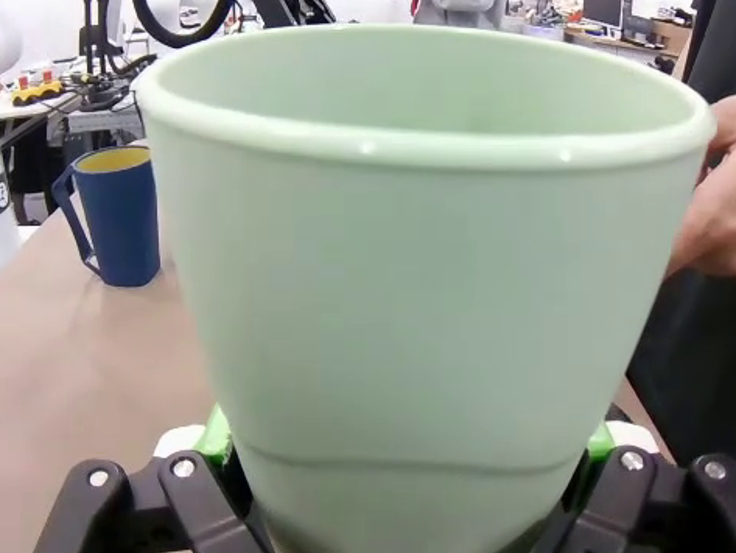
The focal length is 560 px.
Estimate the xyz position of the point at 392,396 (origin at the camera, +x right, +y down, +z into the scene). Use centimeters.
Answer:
(0.3, 1.5, 7.1)

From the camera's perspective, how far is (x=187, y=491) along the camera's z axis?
0.09 meters

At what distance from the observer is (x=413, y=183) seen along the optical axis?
0.05 metres

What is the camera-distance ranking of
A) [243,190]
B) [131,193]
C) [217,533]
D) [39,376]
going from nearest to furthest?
[243,190]
[217,533]
[39,376]
[131,193]

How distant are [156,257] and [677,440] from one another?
483 mm

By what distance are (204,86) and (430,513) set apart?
8.4 cm

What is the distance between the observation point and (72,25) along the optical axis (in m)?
3.26

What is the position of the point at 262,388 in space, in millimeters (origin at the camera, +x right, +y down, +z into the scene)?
(-15, 16, 78)

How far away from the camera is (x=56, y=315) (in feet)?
1.52

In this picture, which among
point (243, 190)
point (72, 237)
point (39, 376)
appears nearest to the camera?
point (243, 190)

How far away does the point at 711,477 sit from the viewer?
85 millimetres

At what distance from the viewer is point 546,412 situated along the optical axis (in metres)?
0.08

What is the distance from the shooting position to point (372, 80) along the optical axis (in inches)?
4.71

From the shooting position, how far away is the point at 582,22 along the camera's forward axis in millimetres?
3802

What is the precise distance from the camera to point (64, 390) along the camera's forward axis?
1.256ft

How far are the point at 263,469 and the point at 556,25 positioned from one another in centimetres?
447.5

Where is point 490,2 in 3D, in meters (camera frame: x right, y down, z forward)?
(0.375, -0.863, 1.596)

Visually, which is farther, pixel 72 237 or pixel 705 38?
pixel 72 237

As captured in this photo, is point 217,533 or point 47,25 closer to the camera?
point 217,533

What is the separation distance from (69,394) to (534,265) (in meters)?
0.41

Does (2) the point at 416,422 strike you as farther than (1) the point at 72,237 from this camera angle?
No

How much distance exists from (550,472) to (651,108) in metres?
0.07
